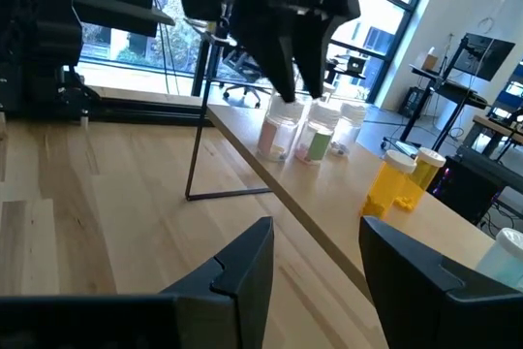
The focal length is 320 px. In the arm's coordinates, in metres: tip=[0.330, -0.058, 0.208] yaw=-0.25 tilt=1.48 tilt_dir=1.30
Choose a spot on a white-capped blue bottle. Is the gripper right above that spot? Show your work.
White-capped blue bottle: pixel (514, 255)
Where the gripper would land: below the picture
Gap right in the picture ≈ 0.137 m
Gap up in the picture ≈ 0.058 m
Picture right, in the arm's axes = (cos(yaw), sin(yaw)) = (cos(-0.25), sin(-0.25)) = (0.969, -0.247)
Picture up, in the arm's axes = (-sin(yaw), cos(yaw)) = (0.247, 0.969)
Move = gap right · picture right + gap up · picture up = 0.137 · (0.969, -0.247) + 0.058 · (0.247, 0.969) = (0.147, 0.022) m
Goal = tip + move = (0.330, -0.058) + (0.147, 0.022) = (0.477, -0.036) m
Distance to move = √(0.147² + 0.022²) = 0.149 m
Lined up (within 0.02 m)? 0.149 ≥ 0.02, so no
